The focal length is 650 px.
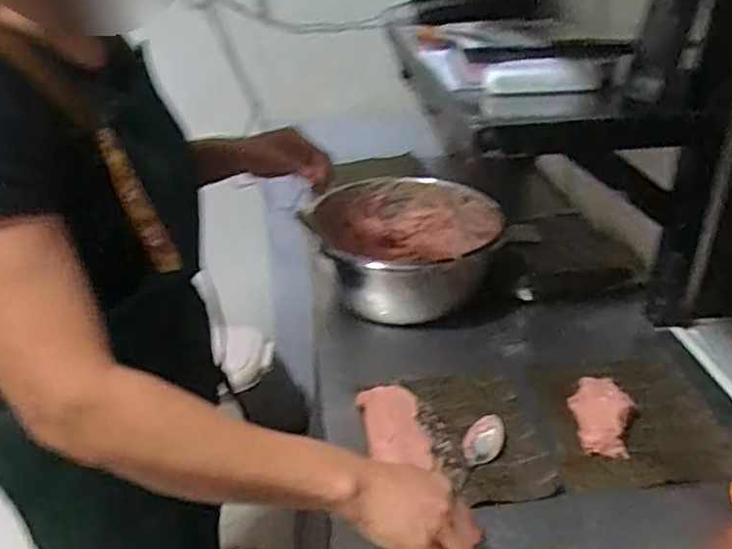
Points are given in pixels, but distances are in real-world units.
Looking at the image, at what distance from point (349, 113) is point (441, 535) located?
108.7cm

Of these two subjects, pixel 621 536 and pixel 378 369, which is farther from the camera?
pixel 378 369

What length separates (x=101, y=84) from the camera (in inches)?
26.48

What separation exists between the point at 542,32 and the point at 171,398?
881 mm

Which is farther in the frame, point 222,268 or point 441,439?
point 222,268

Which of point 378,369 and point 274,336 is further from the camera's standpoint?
point 274,336

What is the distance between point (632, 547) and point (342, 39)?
3.695ft

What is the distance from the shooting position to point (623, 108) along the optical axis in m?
0.753

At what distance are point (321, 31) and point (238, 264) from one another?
52.9 cm

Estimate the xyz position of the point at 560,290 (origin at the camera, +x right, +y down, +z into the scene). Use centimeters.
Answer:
(27.9, 2.3, 93.0)

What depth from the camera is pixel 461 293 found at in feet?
2.799

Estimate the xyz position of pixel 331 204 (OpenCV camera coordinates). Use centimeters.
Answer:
(-5.4, -10.9, 102.6)

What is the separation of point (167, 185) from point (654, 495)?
0.667 metres

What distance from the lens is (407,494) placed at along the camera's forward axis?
0.540m

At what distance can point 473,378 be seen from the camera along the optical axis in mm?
797

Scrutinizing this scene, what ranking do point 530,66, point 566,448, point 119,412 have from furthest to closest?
point 530,66 → point 566,448 → point 119,412

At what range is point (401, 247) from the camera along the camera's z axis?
1.055 meters

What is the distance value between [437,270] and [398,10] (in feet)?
2.276

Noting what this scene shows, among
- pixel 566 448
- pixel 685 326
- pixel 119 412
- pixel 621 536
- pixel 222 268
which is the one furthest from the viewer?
pixel 222 268

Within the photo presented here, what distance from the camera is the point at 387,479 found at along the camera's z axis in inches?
21.41

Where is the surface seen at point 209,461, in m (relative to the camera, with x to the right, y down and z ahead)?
(-0.118, 0.142, 0.490)

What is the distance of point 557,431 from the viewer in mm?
711

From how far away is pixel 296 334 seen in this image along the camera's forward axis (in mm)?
1621
